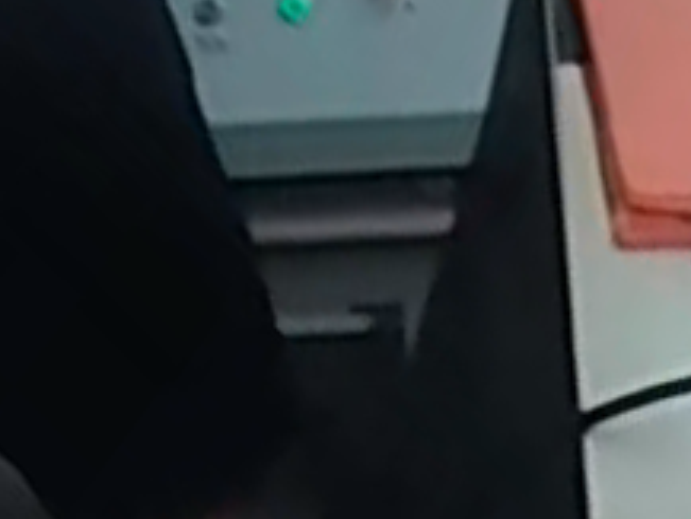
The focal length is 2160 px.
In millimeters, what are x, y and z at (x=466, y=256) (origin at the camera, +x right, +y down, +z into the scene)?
(87, -2, 1547)

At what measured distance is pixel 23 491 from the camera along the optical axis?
1.454 metres

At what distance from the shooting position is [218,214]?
1.400 m

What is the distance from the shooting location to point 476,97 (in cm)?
149.5

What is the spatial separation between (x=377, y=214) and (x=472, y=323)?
14.5cm

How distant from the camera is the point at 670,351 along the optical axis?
0.845 metres

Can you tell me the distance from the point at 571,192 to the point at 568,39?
7.38 inches

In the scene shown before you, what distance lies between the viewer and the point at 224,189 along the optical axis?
1382 mm

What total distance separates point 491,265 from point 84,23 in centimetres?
36.0

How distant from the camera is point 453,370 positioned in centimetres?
160.1

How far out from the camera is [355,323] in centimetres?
154.1

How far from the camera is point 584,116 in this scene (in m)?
1.071

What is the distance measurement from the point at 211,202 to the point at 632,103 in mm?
416

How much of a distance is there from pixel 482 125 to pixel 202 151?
0.230 meters

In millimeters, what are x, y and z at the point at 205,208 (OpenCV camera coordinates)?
(-89, -32, 1398)

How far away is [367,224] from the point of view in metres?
1.481

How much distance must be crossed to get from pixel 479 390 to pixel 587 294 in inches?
27.83

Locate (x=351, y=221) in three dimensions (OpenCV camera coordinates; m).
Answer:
(0.005, -0.026, 1.470)
